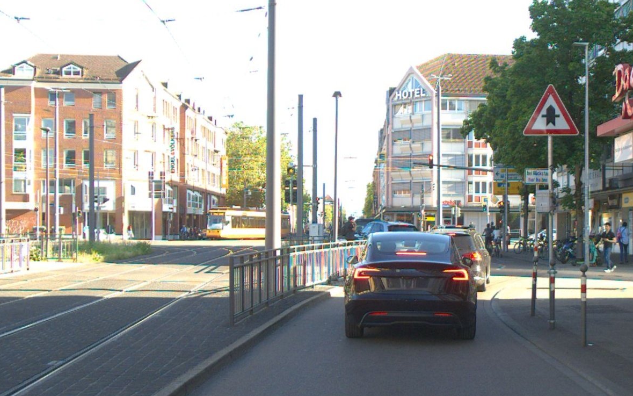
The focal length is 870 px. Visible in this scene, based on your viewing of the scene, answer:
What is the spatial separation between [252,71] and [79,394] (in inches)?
772

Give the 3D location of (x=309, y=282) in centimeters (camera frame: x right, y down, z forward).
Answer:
(-15, 177, 1907)

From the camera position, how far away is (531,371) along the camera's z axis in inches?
358

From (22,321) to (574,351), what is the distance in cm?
814

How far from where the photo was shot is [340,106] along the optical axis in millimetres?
22307

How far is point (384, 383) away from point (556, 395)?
1700 millimetres

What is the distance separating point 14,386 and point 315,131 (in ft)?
116

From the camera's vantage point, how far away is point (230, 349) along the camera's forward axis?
1016 centimetres

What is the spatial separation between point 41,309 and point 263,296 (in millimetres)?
3784

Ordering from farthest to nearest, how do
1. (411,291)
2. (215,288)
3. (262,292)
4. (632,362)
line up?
(215,288)
(262,292)
(411,291)
(632,362)

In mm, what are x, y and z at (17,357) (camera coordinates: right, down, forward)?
(-3297, 1682, 9881)

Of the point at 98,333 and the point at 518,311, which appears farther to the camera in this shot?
the point at 518,311

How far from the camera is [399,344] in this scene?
1144 cm

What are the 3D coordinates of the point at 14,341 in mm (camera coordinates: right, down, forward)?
(-3766, 1716, 11191)

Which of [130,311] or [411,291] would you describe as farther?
[130,311]

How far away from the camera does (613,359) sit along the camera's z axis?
9561mm

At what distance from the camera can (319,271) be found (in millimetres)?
19893

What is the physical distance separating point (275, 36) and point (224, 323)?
27.0 ft

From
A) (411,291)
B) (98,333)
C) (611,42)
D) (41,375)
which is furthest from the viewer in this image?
(611,42)

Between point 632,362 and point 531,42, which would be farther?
point 531,42

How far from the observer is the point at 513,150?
3780 centimetres

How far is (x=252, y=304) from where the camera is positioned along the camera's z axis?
13.8m

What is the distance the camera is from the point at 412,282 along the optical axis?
443 inches
